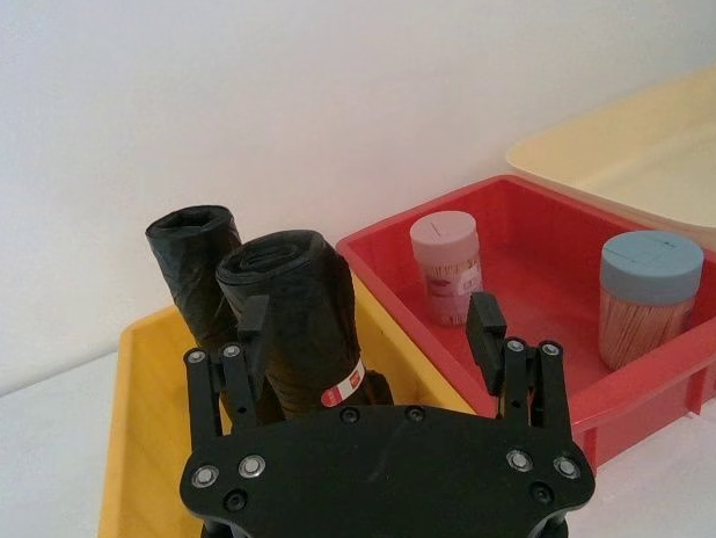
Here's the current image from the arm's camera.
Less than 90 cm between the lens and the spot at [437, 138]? Yes.
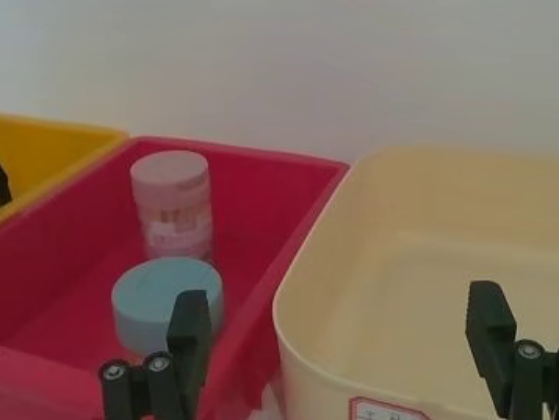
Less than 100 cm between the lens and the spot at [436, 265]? Yes.
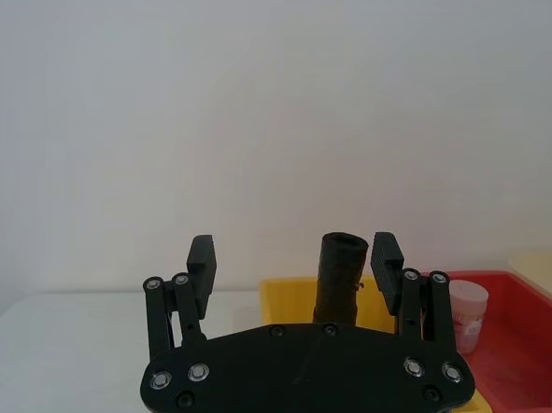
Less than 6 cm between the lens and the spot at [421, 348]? No.
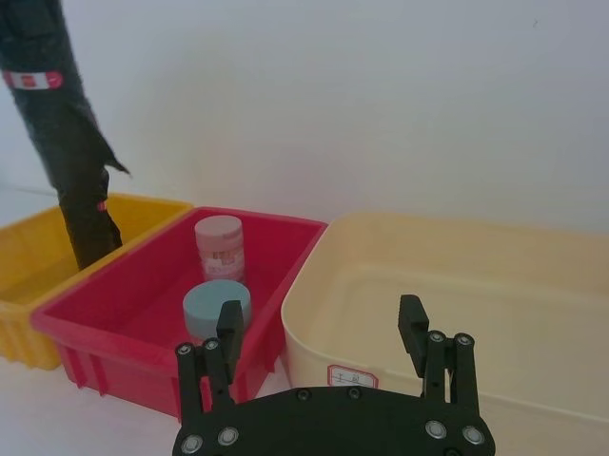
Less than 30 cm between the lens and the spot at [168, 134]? No.
